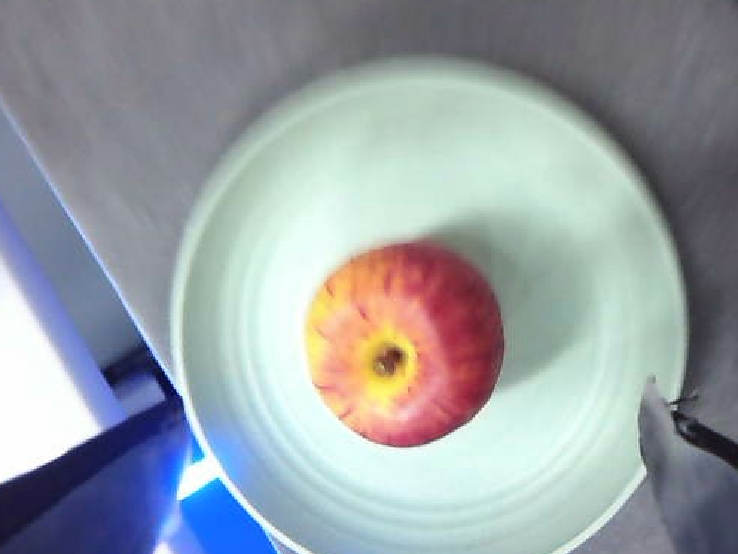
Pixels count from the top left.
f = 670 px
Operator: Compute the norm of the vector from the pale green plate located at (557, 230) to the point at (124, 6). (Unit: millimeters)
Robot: The distance is about 207 mm.
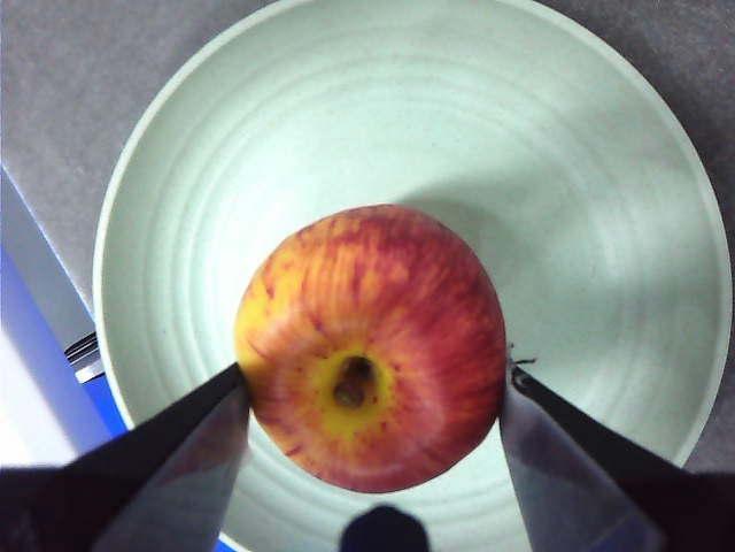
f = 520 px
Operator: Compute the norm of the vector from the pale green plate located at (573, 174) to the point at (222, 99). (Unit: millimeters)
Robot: The distance is about 117 mm.
